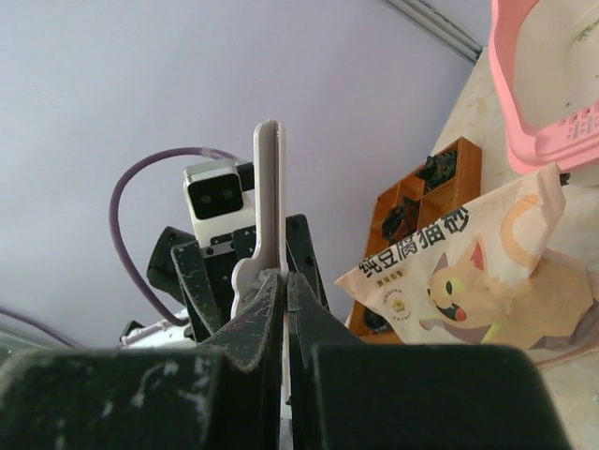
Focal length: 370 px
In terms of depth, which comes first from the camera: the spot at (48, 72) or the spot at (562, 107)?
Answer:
the spot at (562, 107)
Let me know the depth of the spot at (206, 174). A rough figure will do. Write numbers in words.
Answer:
two hundred eighty-six millimetres
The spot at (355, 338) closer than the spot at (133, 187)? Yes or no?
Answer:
yes
